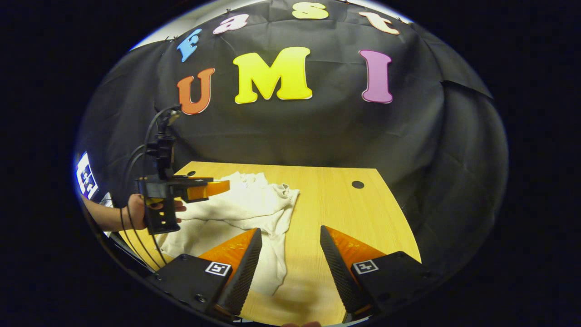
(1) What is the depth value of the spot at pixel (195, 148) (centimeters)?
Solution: 79.3 cm
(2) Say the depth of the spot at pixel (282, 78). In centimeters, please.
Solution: 51.6 cm
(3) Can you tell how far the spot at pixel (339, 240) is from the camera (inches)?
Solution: 4.4 in
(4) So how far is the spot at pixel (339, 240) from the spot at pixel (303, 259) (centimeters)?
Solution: 25.5 cm
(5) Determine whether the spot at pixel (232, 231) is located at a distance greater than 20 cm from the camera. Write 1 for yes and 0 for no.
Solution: 1
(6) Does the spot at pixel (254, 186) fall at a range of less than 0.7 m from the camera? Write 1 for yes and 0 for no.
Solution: 1
